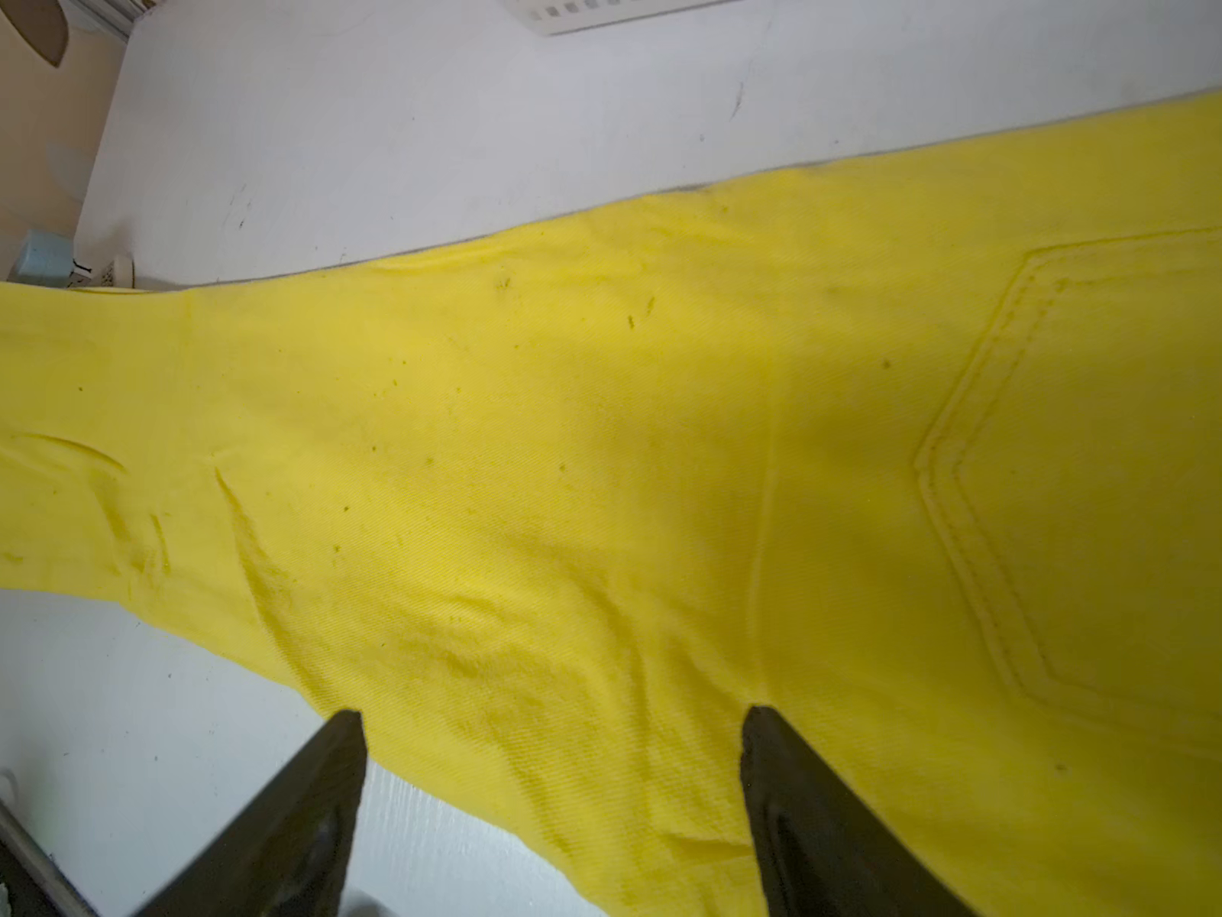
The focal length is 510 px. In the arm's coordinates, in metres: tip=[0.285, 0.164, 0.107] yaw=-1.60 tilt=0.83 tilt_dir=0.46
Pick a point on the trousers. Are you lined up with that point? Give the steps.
Trousers: pixel (593, 435)
Where the gripper would land, going straight down: (667, 678)
Gap right in the picture ~ -0.025 m
Gap up in the picture ~ 0.081 m
Picture right, in the arm's axes = (cos(yaw), sin(yaw)) = (cos(-1.60), sin(-1.60)) = (-0.029, -1.000)
Picture up, in the arm's axes = (-sin(yaw), cos(yaw)) = (1.000, -0.029)
Move = gap right * picture right + gap up * picture up = -0.025 * (-0.029, -1.000) + 0.081 * (1.000, -0.029) = (0.082, 0.023) m
Goal = tip + move = (0.285, 0.164) + (0.082, 0.023) = (0.367, 0.187) m
Length of the move = sqrt(0.082**2 + 0.023**2) = 0.085 m
Lined up (within 0.02 m)? 0.085 >= 0.02, so no
